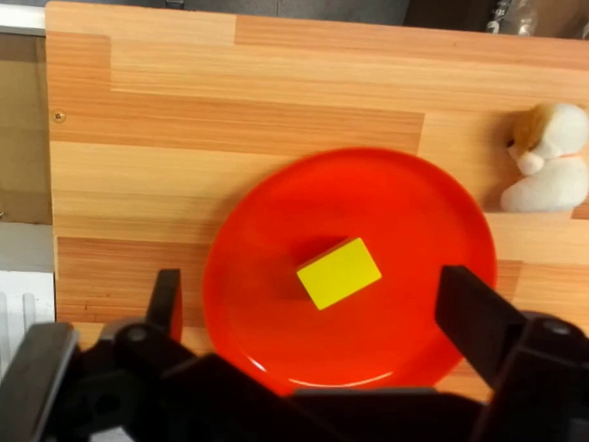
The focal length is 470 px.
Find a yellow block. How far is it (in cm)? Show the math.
Location: (339, 274)
Endpoints: (306, 291), (371, 256)
Size in pixels = sqrt((371 - 306)^2 + (291 - 256)^2) = 74 px
Real size: about 4.6 cm
Depth = focal length * real size / size in pixels = 470 * 4.6 / 74 = 29.2 cm
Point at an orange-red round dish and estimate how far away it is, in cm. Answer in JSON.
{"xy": [399, 199], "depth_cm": 30.1}
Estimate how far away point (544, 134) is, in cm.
26.6
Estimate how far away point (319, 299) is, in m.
0.30
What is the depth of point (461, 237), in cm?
30.4
